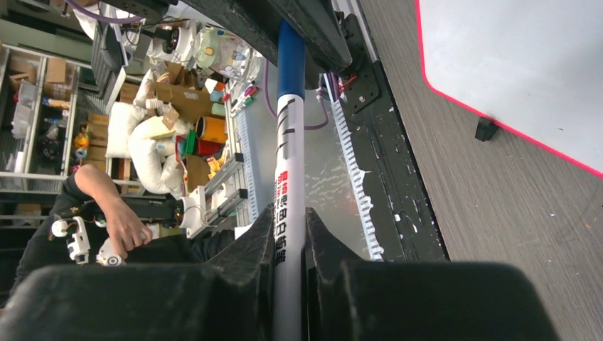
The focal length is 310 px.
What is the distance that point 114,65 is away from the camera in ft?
2.250

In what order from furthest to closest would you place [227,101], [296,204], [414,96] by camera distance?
[227,101]
[414,96]
[296,204]

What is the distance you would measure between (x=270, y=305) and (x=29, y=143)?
14.351ft

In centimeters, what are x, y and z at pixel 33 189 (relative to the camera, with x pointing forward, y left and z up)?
(327.4, 284.3, -16.1)

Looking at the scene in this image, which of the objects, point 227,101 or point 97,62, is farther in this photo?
point 227,101

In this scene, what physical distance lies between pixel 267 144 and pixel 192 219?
0.439 metres

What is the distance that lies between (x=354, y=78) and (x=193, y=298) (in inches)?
23.09

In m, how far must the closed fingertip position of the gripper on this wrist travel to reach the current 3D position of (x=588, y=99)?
0.280

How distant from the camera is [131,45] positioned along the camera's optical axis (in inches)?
30.69

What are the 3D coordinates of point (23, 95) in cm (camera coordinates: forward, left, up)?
(341.6, 308.4, 88.6)

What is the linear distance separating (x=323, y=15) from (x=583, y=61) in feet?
0.796

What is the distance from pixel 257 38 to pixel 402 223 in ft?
1.354

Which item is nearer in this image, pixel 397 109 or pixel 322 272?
pixel 322 272

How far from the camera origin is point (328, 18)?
132 millimetres

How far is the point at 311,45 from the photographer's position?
132 mm

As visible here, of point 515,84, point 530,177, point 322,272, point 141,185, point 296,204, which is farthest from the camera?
point 141,185

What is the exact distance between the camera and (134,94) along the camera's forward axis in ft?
12.028

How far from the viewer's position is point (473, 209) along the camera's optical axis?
0.396 meters

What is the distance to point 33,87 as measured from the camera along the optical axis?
3474mm

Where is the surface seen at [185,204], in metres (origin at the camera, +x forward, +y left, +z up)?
(1.059, 0.386, -0.103)

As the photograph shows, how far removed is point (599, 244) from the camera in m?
0.299

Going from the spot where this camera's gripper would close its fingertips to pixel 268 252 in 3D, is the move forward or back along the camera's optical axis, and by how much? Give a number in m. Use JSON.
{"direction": "back", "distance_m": 0.059}

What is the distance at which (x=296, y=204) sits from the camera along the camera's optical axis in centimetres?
10.5

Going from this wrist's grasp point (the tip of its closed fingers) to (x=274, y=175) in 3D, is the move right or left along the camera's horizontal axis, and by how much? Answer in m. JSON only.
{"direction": "left", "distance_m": 0.057}

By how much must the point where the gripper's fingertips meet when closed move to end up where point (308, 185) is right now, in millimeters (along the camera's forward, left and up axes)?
(518, -26, -7)

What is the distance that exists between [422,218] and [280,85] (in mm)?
396

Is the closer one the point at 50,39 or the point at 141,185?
the point at 141,185
